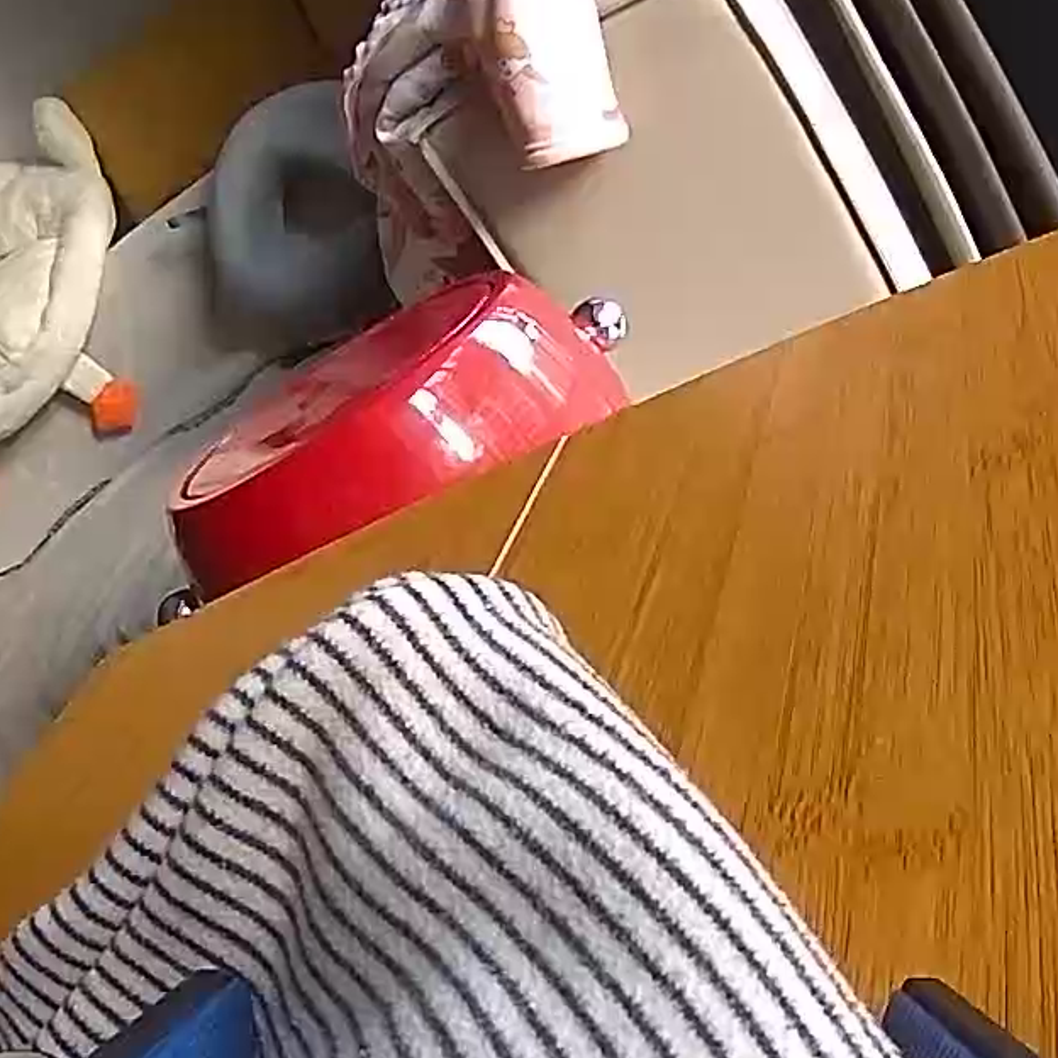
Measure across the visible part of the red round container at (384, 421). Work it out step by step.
Real size ~ 24.2 cm
Edges: (171, 514), (591, 320)
Apparent size = sqrt((591 - 171)**2 + (514 - 320)**2) = 463 px
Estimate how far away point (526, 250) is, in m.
0.821
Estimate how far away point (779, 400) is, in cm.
36.8
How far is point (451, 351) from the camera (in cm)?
58.9
